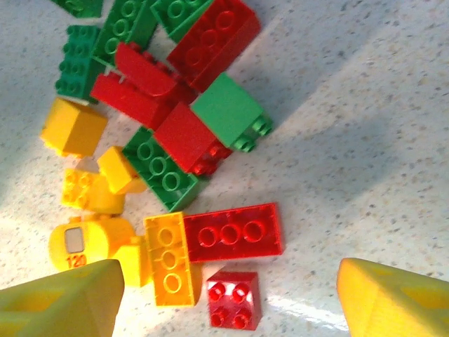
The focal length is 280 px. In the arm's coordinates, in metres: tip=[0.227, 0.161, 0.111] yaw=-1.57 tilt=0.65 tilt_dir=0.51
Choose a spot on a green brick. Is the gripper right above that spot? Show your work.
Green brick: at (236, 119)
Spot straight below the gripper: (274, 239)
Gap right in the picture ~ -0.019 m
Gap up in the picture ~ 0.074 m
Picture right, in the arm's axes = (cos(yaw), sin(yaw)) = (cos(-1.57), sin(-1.57)) = (0.001, -1.000)
Picture up, in the arm's axes = (-sin(yaw), cos(yaw)) = (1.000, 0.001)
Move = gap right * picture right + gap up * picture up = -0.019 * (0.001, -1.000) + 0.074 * (1.000, 0.001) = (0.074, 0.019) m
Target = tip + move = (0.227, 0.161) + (0.074, 0.019) = (0.301, 0.180) m
Length of the move = sqrt(0.074**2 + 0.019**2) = 0.076 m
Lined up (within 0.02 m)? 0.076 >= 0.02, so no
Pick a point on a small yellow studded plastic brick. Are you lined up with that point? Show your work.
Small yellow studded plastic brick: at (123, 179)
Spot straight below the gripper: (274, 239)
Gap right in the picture ~ -0.105 m
Gap up in the picture ~ 0.040 m
Picture right, in the arm's axes = (cos(yaw), sin(yaw)) = (cos(-1.57), sin(-1.57)) = (0.001, -1.000)
Picture up, in the arm's axes = (-sin(yaw), cos(yaw)) = (1.000, 0.001)
Move = gap right * picture right + gap up * picture up = -0.105 * (0.001, -1.000) + 0.040 * (1.000, 0.001) = (0.040, 0.105) m
Target = tip + move = (0.227, 0.161) + (0.040, 0.105) = (0.267, 0.266) m
Length of the move = sqrt(0.040**2 + 0.105**2) = 0.112 m
Lined up (within 0.02 m)? 0.112 >= 0.02, so no
